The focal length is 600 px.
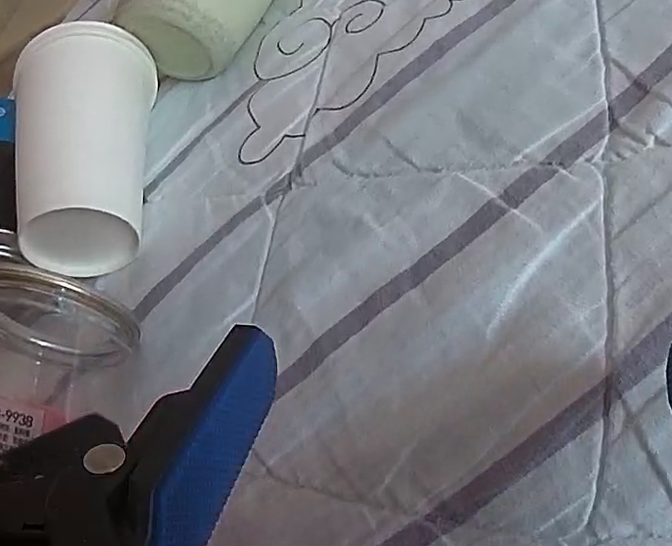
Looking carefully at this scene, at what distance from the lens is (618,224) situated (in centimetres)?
13.6

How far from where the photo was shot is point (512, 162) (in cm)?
16.0

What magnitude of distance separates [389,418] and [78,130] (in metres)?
0.159

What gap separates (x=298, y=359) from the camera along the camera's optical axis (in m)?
0.171

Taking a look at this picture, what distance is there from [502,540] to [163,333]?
13.5 cm

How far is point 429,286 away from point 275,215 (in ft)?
0.219

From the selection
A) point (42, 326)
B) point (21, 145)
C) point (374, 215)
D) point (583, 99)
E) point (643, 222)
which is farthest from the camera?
point (42, 326)

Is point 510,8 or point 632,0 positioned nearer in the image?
point 632,0

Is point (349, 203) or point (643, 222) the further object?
point (349, 203)

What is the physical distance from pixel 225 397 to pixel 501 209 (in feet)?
0.302

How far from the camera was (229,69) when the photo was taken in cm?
26.2

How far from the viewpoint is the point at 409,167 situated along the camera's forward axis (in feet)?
0.588

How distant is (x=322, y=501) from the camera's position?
5.84 inches

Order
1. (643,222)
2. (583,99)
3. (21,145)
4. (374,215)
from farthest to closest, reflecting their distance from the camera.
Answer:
(21,145) > (374,215) > (583,99) > (643,222)

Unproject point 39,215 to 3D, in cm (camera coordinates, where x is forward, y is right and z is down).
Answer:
(20.6, -11.1, -1.7)

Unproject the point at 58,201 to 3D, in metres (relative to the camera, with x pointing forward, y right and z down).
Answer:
(0.206, -0.103, -0.022)

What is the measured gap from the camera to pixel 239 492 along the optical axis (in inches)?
6.41

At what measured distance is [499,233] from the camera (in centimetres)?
15.3

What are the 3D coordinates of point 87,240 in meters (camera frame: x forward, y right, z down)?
(0.225, -0.099, -0.010)

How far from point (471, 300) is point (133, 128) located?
6.34 inches

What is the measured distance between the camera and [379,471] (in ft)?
0.470

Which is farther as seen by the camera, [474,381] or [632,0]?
[632,0]
